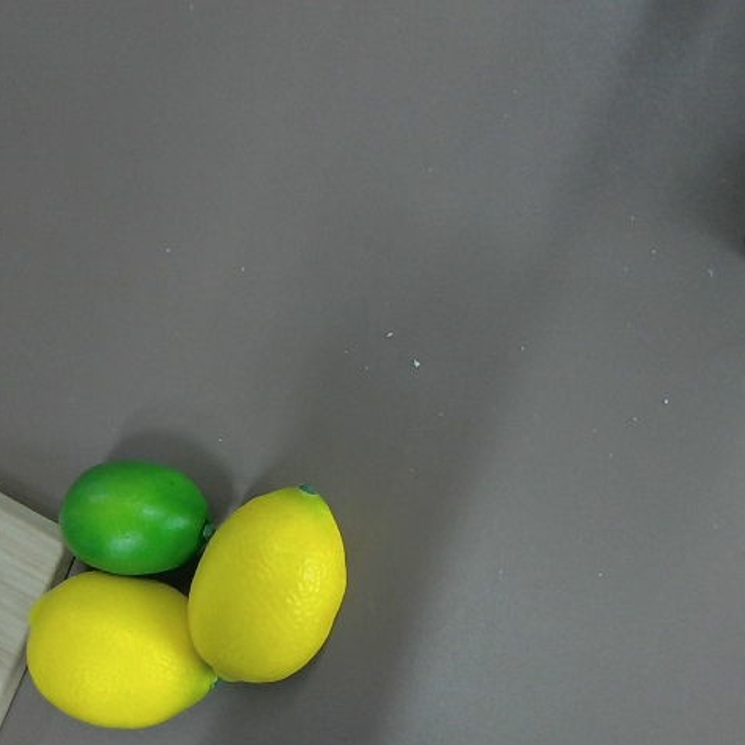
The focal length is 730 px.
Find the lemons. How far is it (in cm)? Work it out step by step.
Pixel: (268, 585)
Endpoints: (228, 681), (310, 492)
Span in pixels = √((310 - 228)² + (681 - 492)²) = 206 px
Real span ≈ 9.0 cm
Distance from the camera = focal length · real span / span in pixels = 730 · 9.0 / 206 = 31.9 cm
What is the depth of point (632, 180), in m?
0.34
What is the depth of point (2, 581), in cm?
36.6
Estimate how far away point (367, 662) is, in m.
0.36
